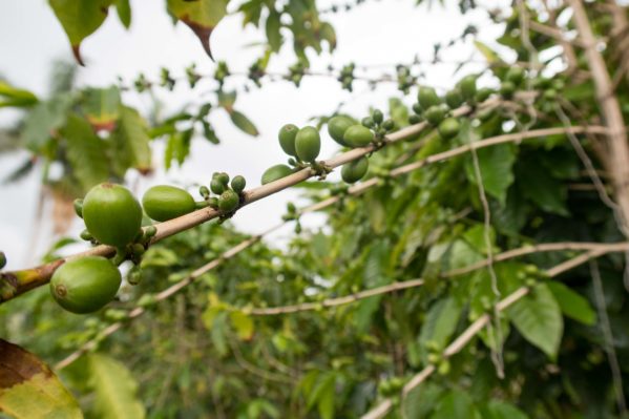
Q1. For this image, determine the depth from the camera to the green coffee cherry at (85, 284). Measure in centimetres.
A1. 13.5cm

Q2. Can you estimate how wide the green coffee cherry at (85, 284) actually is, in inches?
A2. 0.5in

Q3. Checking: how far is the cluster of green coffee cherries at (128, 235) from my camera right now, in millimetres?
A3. 139mm

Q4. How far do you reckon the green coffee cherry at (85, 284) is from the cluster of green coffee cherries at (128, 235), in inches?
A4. 0.6in

